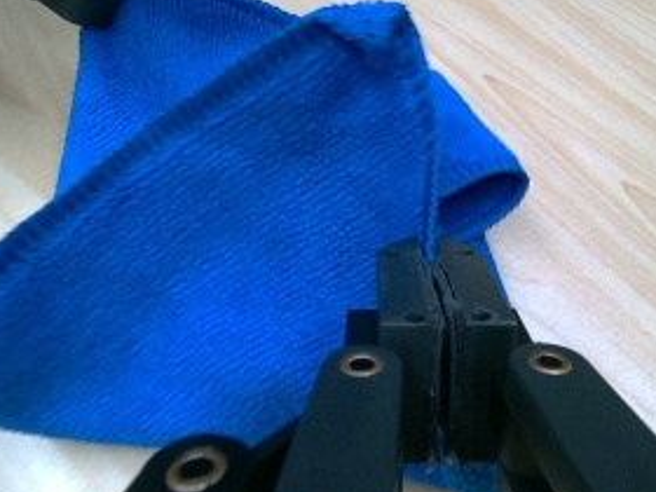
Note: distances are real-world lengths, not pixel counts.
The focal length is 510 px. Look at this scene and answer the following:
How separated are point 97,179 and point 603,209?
168mm

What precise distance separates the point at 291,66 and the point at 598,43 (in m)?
0.189

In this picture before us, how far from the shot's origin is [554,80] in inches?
8.59

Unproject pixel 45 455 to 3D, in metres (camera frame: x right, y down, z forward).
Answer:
(-0.076, 0.057, 0.145)

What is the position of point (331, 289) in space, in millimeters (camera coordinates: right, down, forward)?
(1, 12, 137)

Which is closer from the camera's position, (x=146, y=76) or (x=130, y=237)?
(x=130, y=237)

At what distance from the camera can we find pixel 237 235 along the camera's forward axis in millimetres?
145

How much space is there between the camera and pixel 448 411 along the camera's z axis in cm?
8.0

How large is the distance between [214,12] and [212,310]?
0.097 metres

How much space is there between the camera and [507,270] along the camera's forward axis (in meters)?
0.171

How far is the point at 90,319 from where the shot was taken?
0.144 m

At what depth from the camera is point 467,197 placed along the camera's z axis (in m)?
0.159

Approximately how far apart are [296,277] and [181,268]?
0.108 feet

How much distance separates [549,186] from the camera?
0.618ft

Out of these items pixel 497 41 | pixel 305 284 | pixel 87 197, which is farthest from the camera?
pixel 497 41

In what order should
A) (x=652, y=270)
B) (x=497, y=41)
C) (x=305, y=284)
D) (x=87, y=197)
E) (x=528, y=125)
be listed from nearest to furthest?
(x=87, y=197), (x=305, y=284), (x=652, y=270), (x=528, y=125), (x=497, y=41)

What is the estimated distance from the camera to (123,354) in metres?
0.146

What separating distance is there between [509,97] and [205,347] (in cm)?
16.2

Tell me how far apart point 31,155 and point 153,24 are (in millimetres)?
70

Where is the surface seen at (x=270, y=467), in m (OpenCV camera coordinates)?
(-0.007, 0.027, 0.063)

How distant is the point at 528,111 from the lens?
20.9 cm

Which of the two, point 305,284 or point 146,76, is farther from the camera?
point 146,76

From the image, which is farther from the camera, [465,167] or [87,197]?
[465,167]
